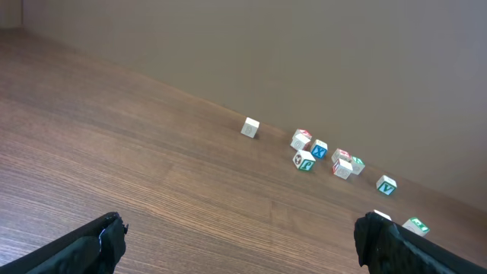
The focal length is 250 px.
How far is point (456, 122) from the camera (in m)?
0.606
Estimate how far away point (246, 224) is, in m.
0.335
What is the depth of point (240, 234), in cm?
31.5
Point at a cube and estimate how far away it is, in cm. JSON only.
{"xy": [303, 160], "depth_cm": 49.9}
